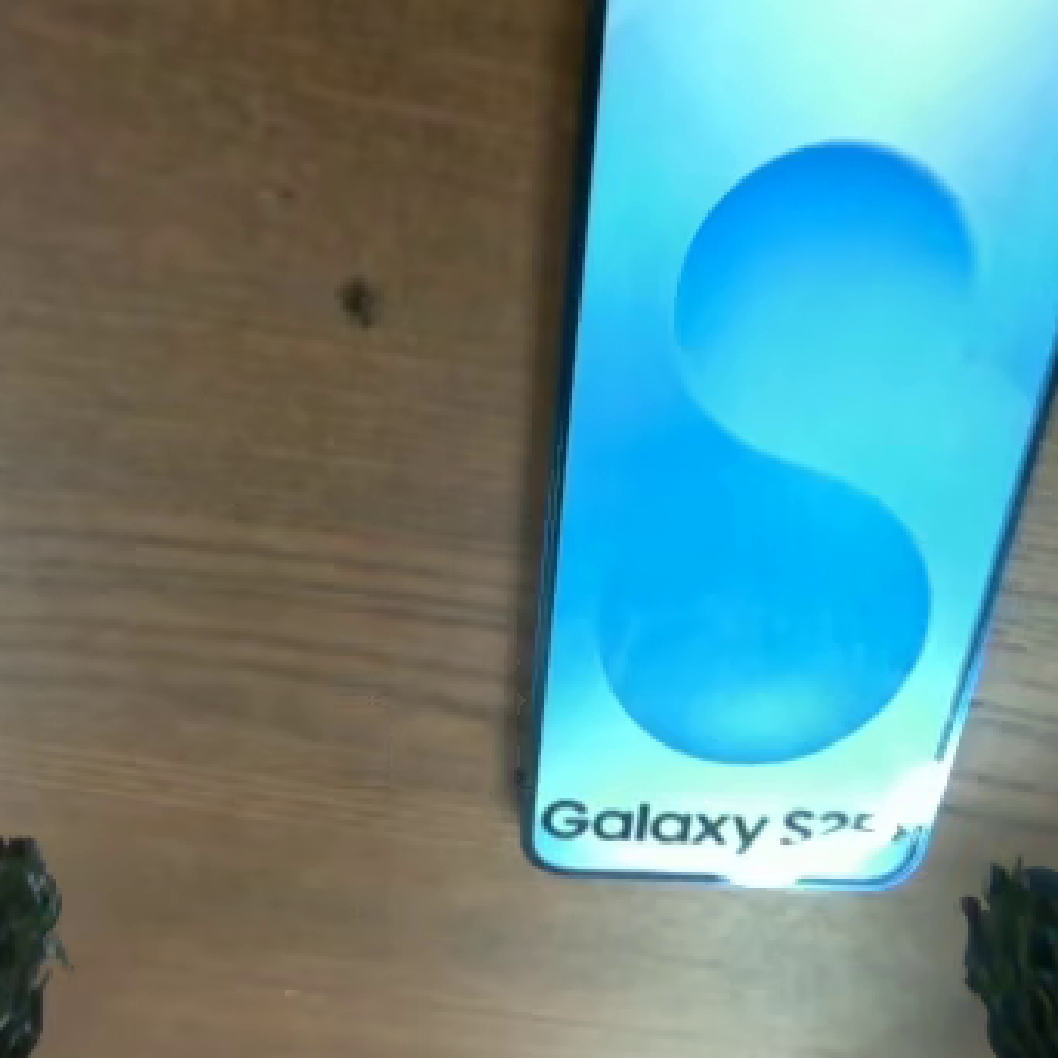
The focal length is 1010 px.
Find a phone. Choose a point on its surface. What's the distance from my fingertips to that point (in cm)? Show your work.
Where the fingertips would meet: at (523, 915), depth ≈ 9.5 cm
Phone: at (812, 465), depth ≈ 15.8 cm
Ahead = object depth - fingertip depth = 15.8 - 9.5 = 6.3 cm
Right of the fingertips ≈ 4.5 cm
Down from the fingertips ≈ -4.9 cm
Distance = √(ahead² + right² + down²) = √(6.3² + 4.5² + (-4.9)²) = 9.2 cm
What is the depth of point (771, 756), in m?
0.18
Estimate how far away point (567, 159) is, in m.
0.15
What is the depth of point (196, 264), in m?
0.15
